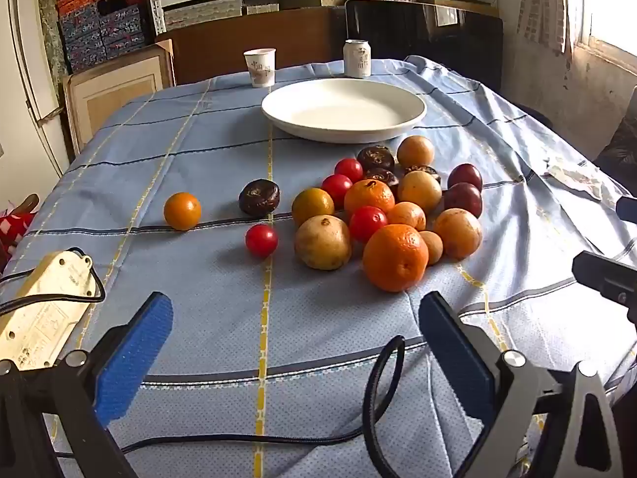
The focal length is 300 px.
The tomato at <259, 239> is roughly 2.7 centimeters across.
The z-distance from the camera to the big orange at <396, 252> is 18.9 centimeters.
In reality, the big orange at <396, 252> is 4.6 centimeters wide.
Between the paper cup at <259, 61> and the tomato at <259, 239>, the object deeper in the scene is the paper cup.
